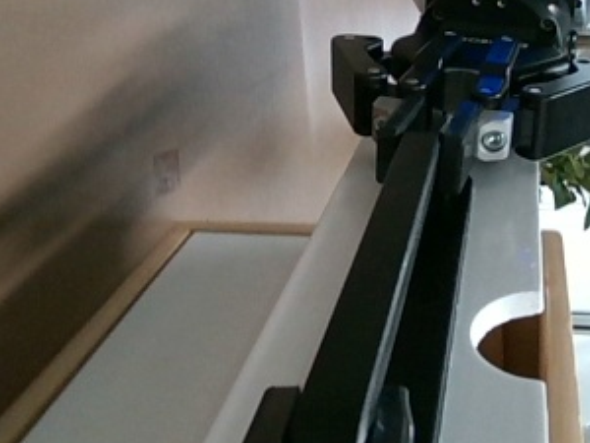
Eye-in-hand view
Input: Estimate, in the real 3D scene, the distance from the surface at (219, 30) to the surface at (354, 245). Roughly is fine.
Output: 25 centimetres
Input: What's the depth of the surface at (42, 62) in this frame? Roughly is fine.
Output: 30 centimetres
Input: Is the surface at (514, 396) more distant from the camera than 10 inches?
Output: no
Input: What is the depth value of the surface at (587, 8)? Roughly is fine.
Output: 36 centimetres
